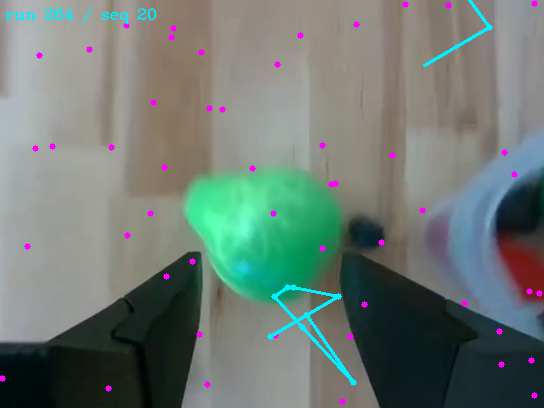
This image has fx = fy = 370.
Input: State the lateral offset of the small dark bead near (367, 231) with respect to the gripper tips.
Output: right 4.2 cm
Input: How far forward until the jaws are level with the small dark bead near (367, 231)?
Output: 4.7 cm
